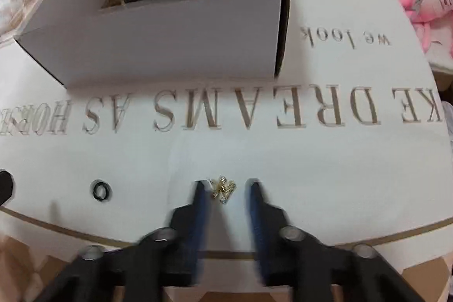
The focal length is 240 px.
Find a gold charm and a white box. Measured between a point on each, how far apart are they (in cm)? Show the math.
Gold charm: at (223, 192), depth ≈ 13.1 cm
White box: at (171, 50), depth ≈ 13.1 cm
Difference across the image ≈ 8.6 cm
Depth difference = 13.1 − 13.1 = 0.0 cm
Total distance = √(difference across the image² + depth difference²) = √(8.6² + 0.0²) = 8.6 cm
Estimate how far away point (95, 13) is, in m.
0.101
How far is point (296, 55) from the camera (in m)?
0.161
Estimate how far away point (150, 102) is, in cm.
15.8
